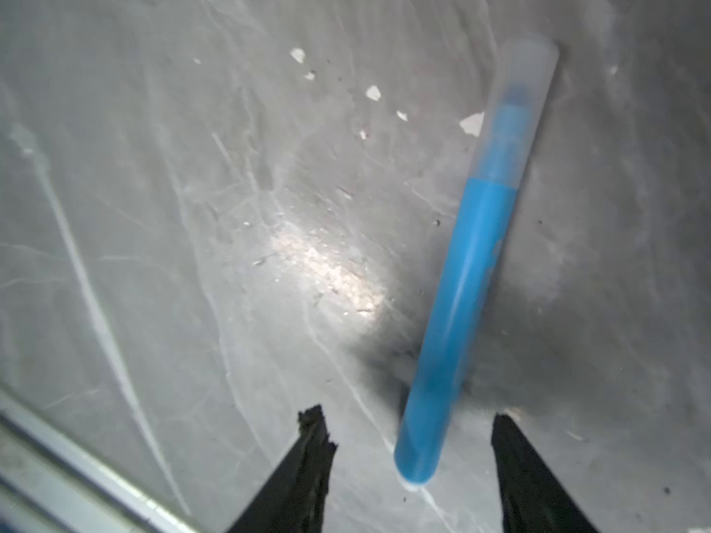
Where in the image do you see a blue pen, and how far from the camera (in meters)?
(465, 269), 0.089 meters

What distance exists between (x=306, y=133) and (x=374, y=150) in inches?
0.94

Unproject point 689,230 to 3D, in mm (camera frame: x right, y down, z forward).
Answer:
(98, -10, 81)

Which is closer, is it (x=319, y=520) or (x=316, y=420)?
(x=319, y=520)

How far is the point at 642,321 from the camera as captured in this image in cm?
8.9

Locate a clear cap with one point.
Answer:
[520, 109]

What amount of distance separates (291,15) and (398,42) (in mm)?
36

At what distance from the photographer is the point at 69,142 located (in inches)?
5.35

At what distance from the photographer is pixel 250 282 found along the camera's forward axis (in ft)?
0.41

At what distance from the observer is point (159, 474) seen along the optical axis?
6.19 inches

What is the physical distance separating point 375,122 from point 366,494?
12.9cm

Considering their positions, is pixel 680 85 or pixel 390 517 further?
pixel 390 517

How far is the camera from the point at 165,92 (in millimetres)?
121

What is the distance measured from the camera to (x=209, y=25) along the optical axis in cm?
11.2

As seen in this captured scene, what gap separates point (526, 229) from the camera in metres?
0.09

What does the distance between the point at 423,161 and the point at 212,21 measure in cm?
8.2

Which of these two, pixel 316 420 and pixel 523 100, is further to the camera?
pixel 316 420

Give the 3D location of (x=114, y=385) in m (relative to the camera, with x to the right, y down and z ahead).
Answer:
(-0.099, 0.046, 0.154)

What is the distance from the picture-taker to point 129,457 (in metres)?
0.16
